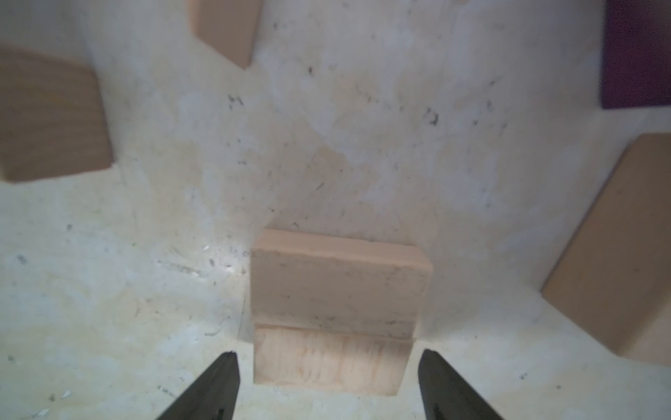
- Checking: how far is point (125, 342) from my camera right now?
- ~10.1 cm.
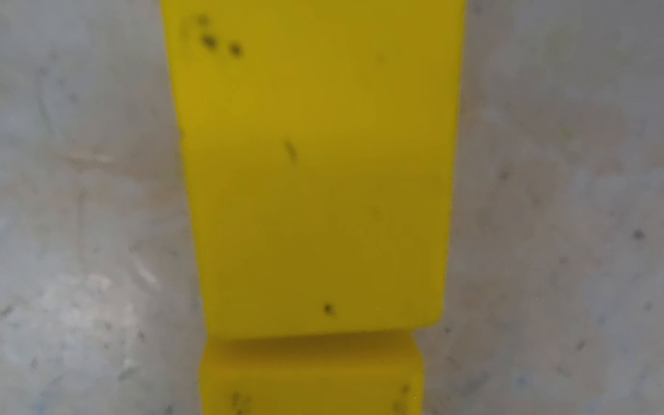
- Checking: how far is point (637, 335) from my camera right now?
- ~7.8 cm.
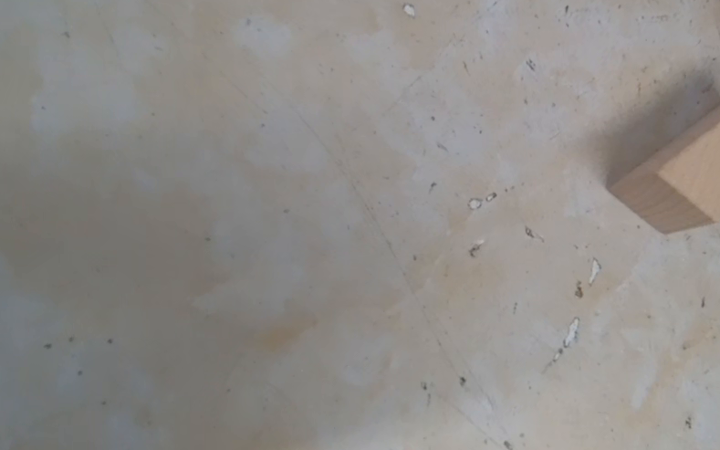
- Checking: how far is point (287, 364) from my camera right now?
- ~17.8 cm.
